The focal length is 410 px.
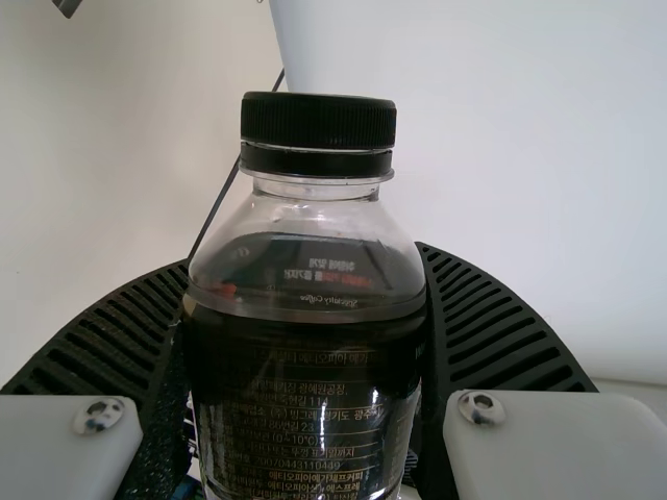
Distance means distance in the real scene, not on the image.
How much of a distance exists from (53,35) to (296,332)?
346 mm

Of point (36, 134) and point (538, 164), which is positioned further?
point (538, 164)

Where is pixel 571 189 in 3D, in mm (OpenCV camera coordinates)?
(407, -93, 690)

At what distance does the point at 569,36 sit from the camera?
0.501m

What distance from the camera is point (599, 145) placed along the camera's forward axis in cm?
61.3

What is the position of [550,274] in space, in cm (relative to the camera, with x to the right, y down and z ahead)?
(46.4, 6.7, 86.4)

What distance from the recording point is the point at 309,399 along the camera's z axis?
3.39 inches

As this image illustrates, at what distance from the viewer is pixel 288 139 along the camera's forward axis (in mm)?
90

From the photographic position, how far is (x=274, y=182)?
9.6cm

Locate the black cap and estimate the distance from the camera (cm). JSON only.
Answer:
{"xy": [318, 123], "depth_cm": 8.9}

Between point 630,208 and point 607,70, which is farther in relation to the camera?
point 630,208

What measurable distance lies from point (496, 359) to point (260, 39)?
63.6 centimetres

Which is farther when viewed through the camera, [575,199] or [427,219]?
[427,219]

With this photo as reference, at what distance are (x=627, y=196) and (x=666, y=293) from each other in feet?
0.939

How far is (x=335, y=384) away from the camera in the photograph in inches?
3.37

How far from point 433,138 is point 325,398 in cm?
67.9

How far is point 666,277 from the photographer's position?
30.12 inches

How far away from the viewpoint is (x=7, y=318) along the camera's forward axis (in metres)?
0.343
